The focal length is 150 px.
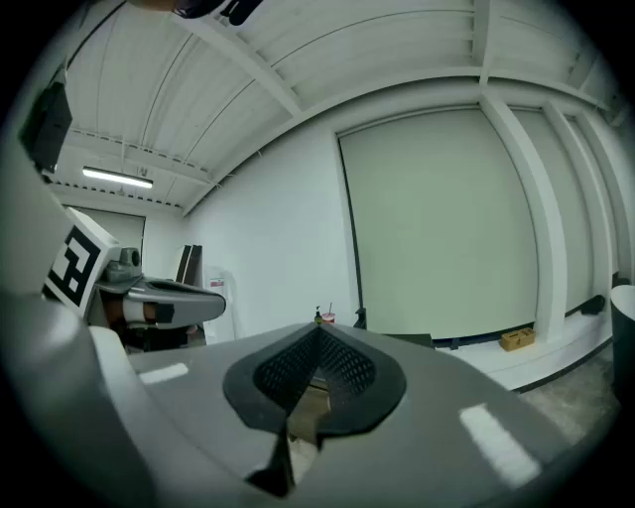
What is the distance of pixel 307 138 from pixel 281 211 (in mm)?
786

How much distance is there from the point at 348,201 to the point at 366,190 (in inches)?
6.97

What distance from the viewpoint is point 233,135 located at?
1.365 m

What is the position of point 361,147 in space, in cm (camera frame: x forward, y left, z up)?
(116.6, -34.9, 94.0)

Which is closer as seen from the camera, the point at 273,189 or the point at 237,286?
the point at 273,189

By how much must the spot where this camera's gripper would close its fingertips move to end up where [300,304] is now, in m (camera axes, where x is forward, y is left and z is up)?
(1.096, 0.183, -0.389)

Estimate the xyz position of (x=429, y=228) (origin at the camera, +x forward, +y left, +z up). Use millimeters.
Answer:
(918, -748, 160)

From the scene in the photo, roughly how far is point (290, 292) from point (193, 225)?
2841 millimetres

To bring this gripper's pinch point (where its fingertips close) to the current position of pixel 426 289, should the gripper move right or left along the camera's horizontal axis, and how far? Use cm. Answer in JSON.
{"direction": "right", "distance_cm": 73.2}

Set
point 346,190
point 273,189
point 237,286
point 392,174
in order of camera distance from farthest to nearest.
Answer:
point 237,286 > point 273,189 > point 346,190 > point 392,174

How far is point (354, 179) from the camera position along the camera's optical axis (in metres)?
1.193

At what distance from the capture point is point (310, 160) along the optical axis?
4.036 ft

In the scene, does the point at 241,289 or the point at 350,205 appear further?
the point at 241,289

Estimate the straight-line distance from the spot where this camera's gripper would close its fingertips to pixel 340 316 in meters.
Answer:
1.030

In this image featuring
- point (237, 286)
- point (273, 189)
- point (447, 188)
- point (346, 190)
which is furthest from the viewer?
point (237, 286)

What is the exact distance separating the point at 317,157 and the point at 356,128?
1.652 feet

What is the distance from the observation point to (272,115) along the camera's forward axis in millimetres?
1225

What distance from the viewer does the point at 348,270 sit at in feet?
3.427

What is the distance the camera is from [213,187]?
215.6cm

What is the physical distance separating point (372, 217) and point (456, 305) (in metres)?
0.895

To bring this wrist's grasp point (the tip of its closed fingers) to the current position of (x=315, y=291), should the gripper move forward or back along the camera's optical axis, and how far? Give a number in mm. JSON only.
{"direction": "forward", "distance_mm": 1036}

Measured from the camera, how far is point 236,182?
177.7cm

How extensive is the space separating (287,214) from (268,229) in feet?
0.871

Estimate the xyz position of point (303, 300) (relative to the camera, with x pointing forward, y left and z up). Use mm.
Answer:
(1190, 163, -403)

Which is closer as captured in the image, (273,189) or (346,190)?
(346,190)

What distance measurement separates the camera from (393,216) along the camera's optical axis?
104.1 cm

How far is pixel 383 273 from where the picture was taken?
106.0 centimetres
